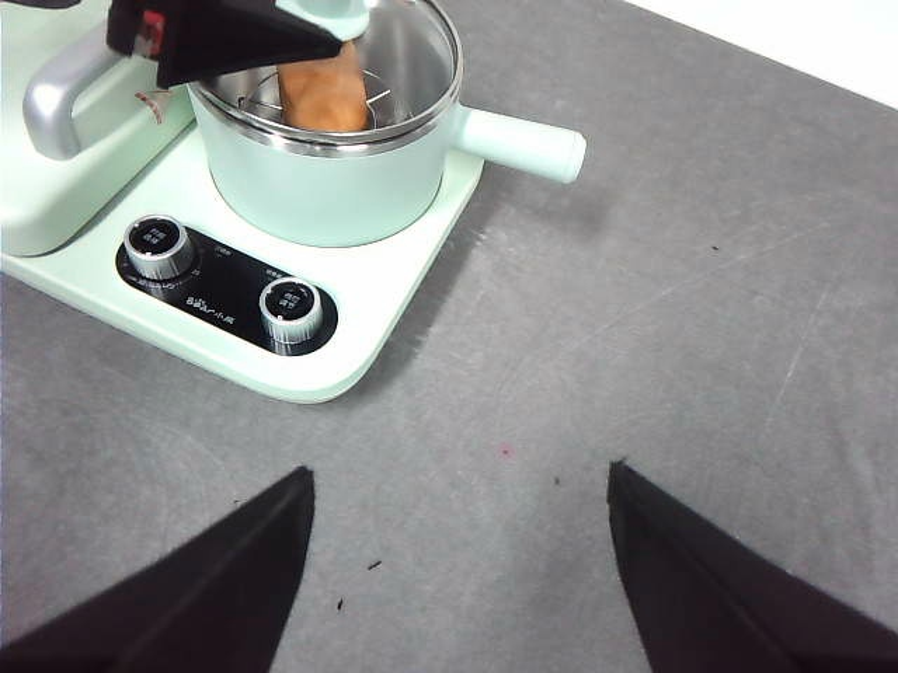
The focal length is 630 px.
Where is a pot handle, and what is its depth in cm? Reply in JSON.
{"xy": [538, 147], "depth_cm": 38.3}
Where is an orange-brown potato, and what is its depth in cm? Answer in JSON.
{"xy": [323, 91], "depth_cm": 35.8}
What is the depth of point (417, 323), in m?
0.445
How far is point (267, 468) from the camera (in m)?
0.379
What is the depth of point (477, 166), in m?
0.454
